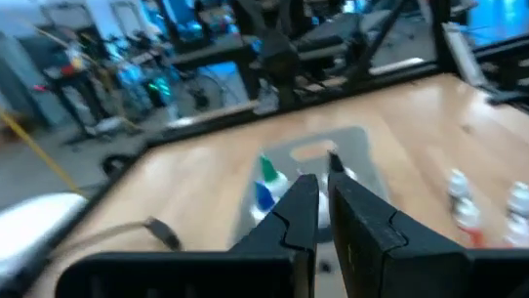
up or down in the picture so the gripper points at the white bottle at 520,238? To be aimed dead at the white bottle at 520,238, I should move in my camera view down.
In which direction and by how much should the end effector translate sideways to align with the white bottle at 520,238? The left/right gap between the gripper fingers and the white bottle at 520,238 measures 16.6 cm to the right.
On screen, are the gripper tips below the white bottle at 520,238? No.
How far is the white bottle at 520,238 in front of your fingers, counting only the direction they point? Counting only the direction the gripper points, the white bottle at 520,238 is ahead of the jaw tips by 10.0 cm.
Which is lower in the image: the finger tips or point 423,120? In the image, the finger tips appear lower than point 423,120.
